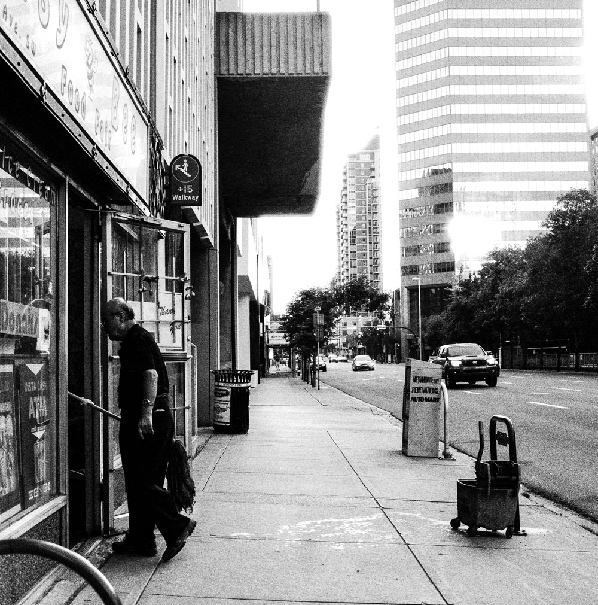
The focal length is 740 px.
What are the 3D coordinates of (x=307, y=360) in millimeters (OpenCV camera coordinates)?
(491, 3281, 41906)

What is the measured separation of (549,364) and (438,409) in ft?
167

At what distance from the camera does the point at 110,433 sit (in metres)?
5.87

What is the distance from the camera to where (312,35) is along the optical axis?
13539 millimetres

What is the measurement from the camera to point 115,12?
21.2ft

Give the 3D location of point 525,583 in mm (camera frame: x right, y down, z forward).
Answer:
(1453, 1799, 4742)

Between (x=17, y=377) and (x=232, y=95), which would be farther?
(x=232, y=95)

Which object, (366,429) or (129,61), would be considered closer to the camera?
(129,61)

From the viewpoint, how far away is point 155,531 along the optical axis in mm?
6023

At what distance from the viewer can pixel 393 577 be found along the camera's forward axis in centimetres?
479

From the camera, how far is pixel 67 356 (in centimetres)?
511

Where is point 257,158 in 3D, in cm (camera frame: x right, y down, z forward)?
(-107, -369, 1903)

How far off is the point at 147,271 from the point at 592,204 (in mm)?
42542

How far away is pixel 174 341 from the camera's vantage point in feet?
25.3

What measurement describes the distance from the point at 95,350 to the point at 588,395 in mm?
18634

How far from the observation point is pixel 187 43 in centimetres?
1103

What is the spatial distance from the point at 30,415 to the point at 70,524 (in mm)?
1681

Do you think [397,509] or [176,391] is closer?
[397,509]

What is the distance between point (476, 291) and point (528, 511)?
6530cm

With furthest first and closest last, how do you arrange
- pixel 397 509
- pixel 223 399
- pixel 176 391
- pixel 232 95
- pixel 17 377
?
1. pixel 232 95
2. pixel 223 399
3. pixel 176 391
4. pixel 397 509
5. pixel 17 377

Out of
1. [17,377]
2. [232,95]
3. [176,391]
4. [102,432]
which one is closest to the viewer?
[17,377]

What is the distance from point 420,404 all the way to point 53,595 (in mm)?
6804

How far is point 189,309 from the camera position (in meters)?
7.99
